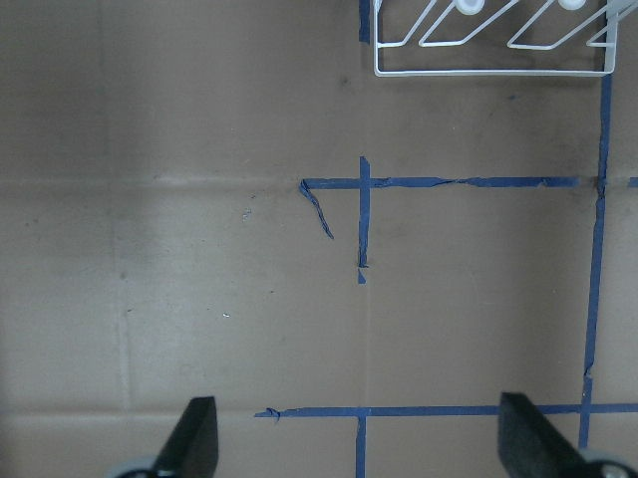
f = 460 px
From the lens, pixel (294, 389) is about 19.2 in away.
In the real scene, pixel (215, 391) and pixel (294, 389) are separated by 3.3 in, point to point.
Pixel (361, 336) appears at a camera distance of 19.0 in.
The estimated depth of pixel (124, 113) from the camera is 17.8 in.
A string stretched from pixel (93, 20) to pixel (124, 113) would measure 3.6 in.
